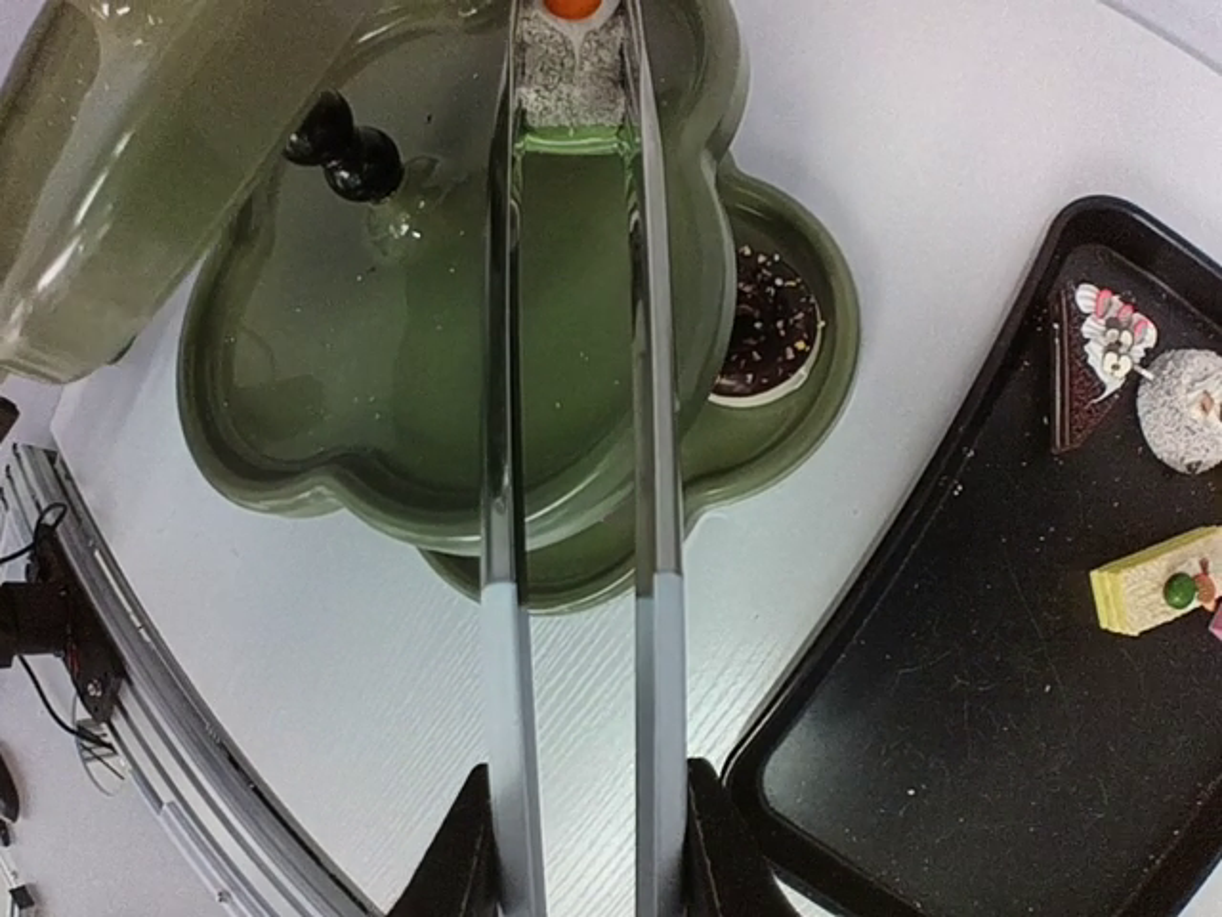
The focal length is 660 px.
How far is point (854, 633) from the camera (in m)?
0.262
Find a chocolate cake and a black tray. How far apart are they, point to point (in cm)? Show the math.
Chocolate cake: at (774, 342), depth ≈ 25.9 cm
Black tray: at (974, 753), depth ≈ 23.8 cm
Gap across the image ≈ 20.1 cm
Depth gap = 25.9 − 23.8 = 2.1 cm
Straight-line distance = √(gap across the image² + depth gap²) = √(20.1² + 2.1²) = 20.2 cm
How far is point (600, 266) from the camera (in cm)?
17.2
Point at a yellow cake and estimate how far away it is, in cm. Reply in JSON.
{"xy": [1131, 587], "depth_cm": 19.8}
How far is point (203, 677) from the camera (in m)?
0.390
